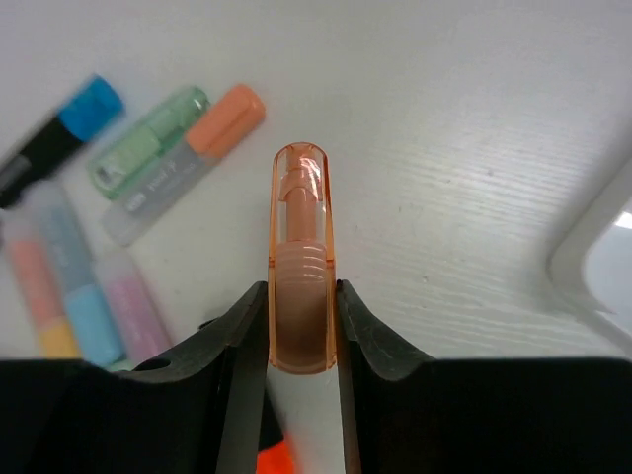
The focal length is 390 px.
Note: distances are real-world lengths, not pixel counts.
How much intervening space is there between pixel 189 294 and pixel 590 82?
0.242 metres

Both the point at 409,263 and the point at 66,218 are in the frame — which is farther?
the point at 66,218

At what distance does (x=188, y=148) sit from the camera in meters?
0.221

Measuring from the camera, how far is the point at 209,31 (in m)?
0.232

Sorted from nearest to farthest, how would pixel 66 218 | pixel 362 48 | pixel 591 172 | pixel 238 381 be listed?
pixel 238 381, pixel 591 172, pixel 362 48, pixel 66 218

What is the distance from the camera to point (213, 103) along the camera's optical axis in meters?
0.229

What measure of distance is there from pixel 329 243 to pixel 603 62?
172 millimetres

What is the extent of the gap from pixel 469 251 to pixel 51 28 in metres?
0.295

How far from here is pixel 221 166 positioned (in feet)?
0.741

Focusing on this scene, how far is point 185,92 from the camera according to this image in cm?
23.1

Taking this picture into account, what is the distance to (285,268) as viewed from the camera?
0.143 m

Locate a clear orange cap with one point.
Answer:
(299, 247)

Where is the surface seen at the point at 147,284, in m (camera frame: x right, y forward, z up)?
(-0.100, 0.229, -0.027)

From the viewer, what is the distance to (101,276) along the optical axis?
229mm

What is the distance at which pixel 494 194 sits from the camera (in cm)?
20.0

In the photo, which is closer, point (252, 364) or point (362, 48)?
point (252, 364)

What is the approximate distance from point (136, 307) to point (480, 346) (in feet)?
0.617

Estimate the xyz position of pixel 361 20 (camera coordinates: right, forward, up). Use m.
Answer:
(0.025, 0.216, 0.123)
